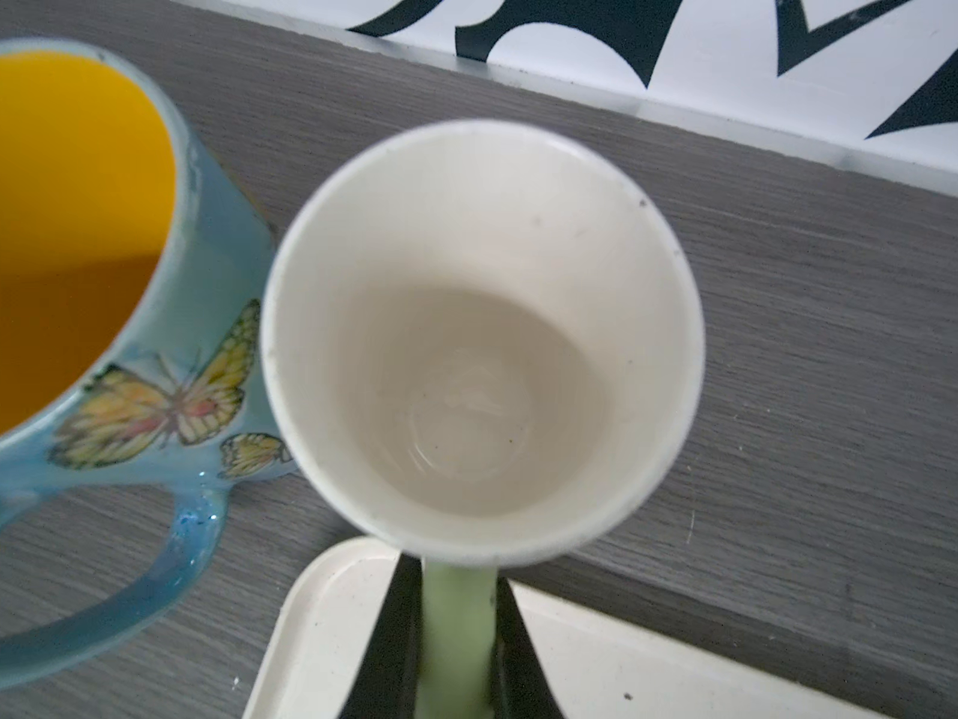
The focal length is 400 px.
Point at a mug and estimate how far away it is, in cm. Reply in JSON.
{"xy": [102, 246], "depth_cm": 12.1}
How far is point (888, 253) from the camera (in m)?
0.20
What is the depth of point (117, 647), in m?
0.16
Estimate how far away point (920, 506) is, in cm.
16.8
